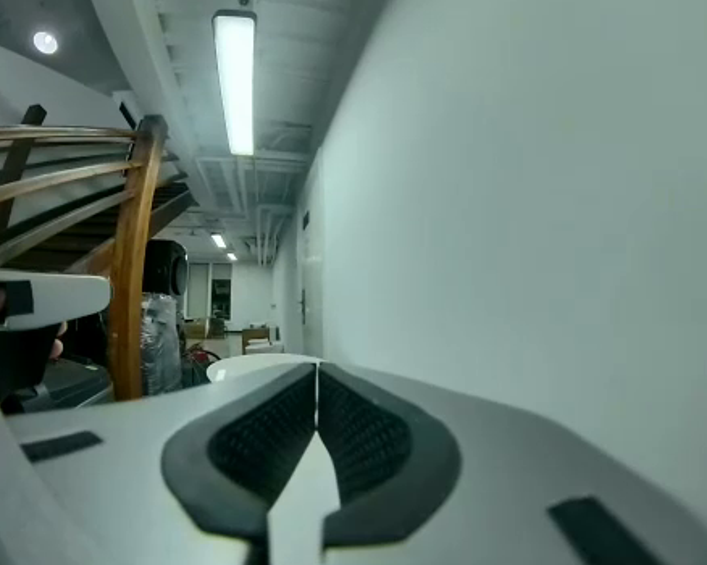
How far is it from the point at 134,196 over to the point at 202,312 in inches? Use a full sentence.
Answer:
The actual distance between the point at 134,196 and the point at 202,312 is close to 116.2 in.
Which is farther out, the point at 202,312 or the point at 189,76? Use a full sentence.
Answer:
Of the point at 202,312 and the point at 189,76, the more distant from the viewpoint is the point at 202,312.
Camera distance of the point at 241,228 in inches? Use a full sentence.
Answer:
The point at 241,228 lies at roughly 101.3 in from the camera.
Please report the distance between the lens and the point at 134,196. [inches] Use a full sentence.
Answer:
From where the picture was taken, the point at 134,196 is about 28.8 in away.
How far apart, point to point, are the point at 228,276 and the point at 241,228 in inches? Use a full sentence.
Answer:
The estimated distance from the point at 241,228 to the point at 228,276 is 41.2 in.
